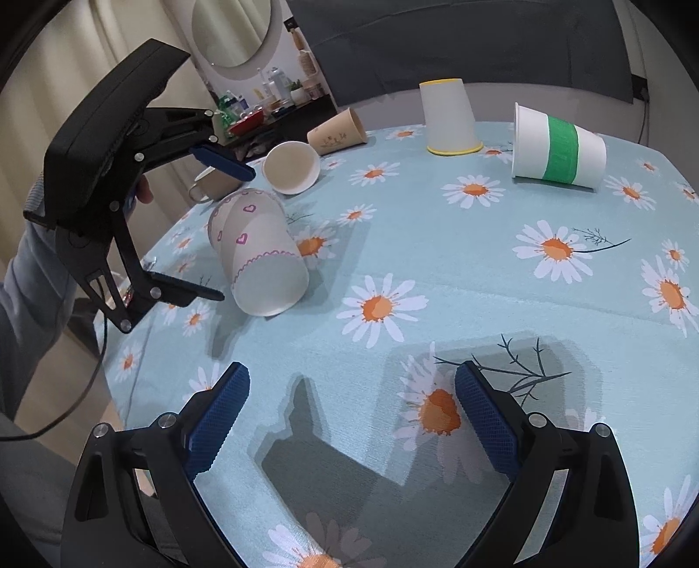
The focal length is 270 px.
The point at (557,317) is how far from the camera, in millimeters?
115

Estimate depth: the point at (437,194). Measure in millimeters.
229

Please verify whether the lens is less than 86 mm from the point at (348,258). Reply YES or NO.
NO

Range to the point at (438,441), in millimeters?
102

